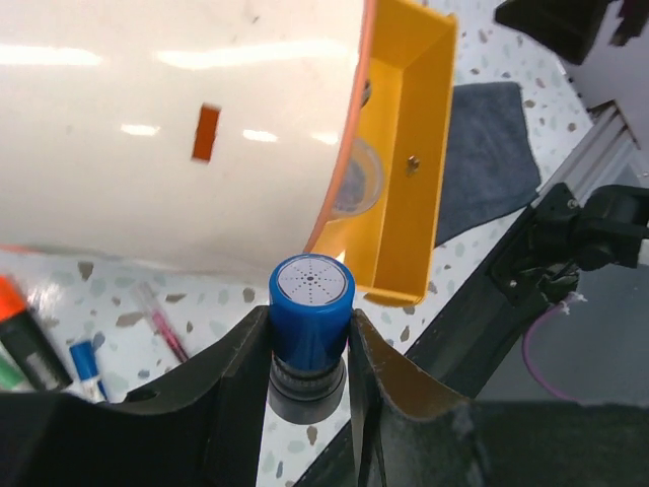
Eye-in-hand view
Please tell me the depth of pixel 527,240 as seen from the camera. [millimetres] Approximately 539 millimetres.
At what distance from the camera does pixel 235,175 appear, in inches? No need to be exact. Approximately 6 inches.
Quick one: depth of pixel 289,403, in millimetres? Approximately 144 millimetres.
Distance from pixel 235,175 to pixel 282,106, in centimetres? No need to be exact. Approximately 3 centimetres.
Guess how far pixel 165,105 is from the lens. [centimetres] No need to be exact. Approximately 15 centimetres.
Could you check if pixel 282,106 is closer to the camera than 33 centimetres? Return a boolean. True
